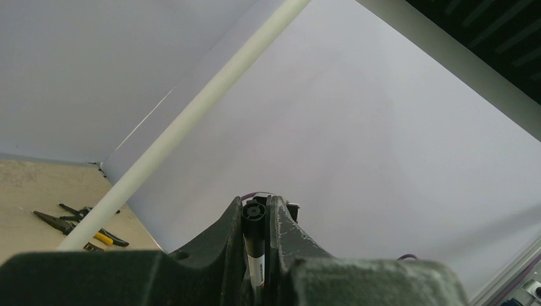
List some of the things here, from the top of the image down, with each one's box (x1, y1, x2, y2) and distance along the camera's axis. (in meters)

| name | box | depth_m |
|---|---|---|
| white pole | [57, 0, 310, 251] | 0.350 |
| black pliers | [59, 203, 129, 247] | 0.621 |
| black pliers | [33, 211, 110, 252] | 0.561 |

